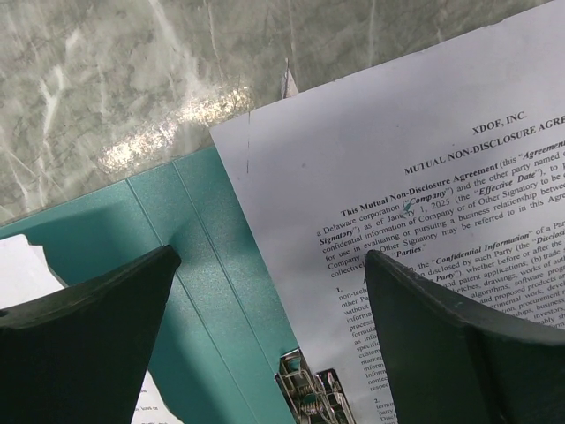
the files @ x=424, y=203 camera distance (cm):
14.2
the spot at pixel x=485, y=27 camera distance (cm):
12.1
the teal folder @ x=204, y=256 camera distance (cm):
15.2
